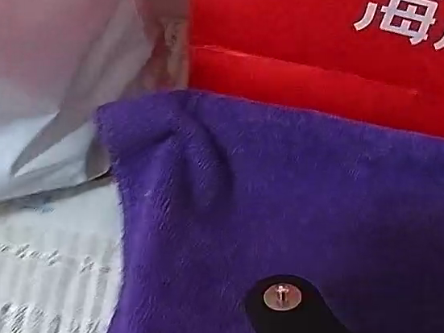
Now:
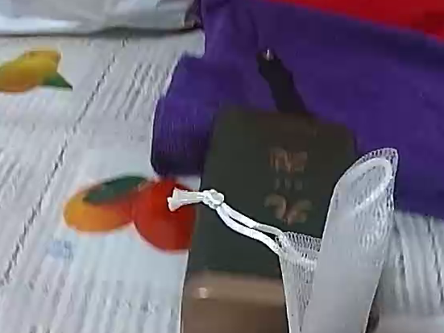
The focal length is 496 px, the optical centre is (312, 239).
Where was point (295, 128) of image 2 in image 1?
out of view
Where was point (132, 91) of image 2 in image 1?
out of view
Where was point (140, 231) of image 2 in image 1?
out of view
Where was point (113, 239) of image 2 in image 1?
out of view
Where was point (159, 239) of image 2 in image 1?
out of view
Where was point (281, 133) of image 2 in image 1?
out of view
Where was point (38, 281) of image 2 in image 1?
out of view
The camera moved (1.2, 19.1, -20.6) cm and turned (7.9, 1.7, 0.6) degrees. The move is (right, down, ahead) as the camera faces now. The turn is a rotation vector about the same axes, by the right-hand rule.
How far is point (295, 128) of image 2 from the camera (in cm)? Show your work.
Same point in image 1: out of view, so can't triangulate
Depth by eye ≈ 25.4 cm
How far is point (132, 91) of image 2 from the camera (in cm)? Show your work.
Same point in image 1: out of view, so can't triangulate
Depth by eye ≈ 34.1 cm
